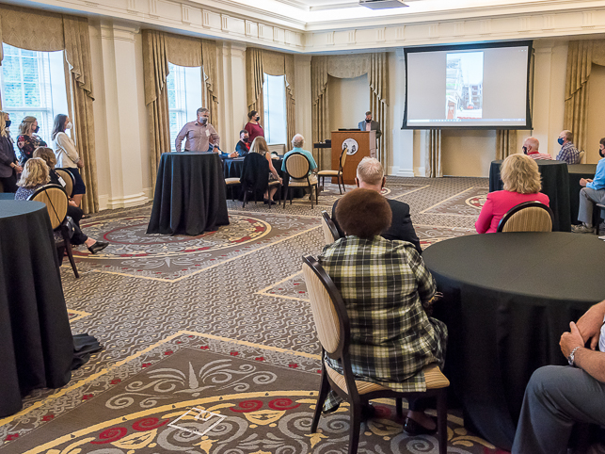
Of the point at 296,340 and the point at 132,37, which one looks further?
the point at 132,37

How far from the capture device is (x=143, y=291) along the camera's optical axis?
4.79 meters

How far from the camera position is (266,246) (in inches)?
252

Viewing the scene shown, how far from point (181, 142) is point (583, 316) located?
26.3 ft

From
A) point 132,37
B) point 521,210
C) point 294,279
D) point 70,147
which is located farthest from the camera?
point 132,37

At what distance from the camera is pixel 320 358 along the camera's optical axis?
333 cm

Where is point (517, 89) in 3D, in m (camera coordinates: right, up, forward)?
(4.32, 2.75, 11.39)

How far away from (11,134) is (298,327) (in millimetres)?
5823

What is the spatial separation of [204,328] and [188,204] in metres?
3.26

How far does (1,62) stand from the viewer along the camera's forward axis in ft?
24.5

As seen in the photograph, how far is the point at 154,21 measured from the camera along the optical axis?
8996 mm

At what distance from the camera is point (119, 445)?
8.26ft

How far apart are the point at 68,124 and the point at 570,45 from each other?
361 inches

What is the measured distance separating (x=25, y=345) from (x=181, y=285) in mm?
2015

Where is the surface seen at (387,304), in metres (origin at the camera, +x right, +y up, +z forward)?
(0.30, -0.28, 2.05)

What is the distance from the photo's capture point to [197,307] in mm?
4362

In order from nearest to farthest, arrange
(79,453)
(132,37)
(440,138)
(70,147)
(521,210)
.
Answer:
(79,453), (521,210), (70,147), (132,37), (440,138)

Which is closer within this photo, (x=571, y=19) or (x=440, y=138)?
(x=571, y=19)

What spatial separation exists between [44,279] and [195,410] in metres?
1.01

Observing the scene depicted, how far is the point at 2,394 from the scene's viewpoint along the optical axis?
9.15ft

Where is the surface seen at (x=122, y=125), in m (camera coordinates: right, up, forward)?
(-2.75, 1.55, 9.12)

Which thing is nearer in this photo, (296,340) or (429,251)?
(429,251)

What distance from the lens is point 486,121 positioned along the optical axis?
38.9 ft
